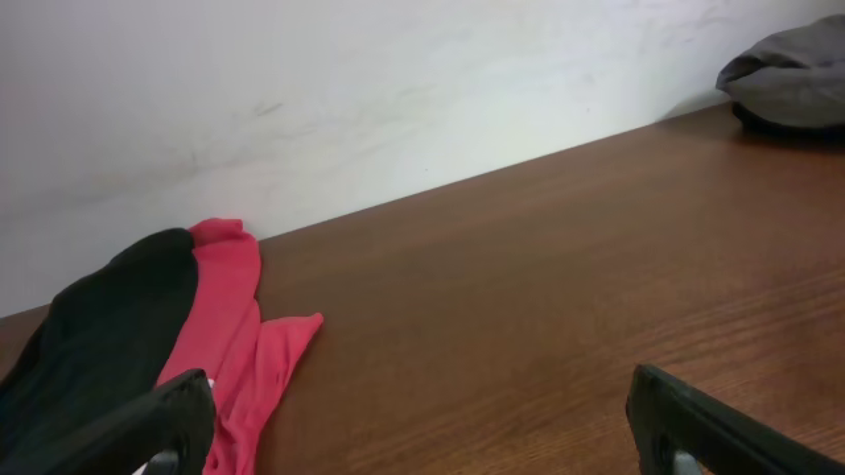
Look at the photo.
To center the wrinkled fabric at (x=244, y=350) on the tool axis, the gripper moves 16.0 centimetres left and 18.5 centimetres down.
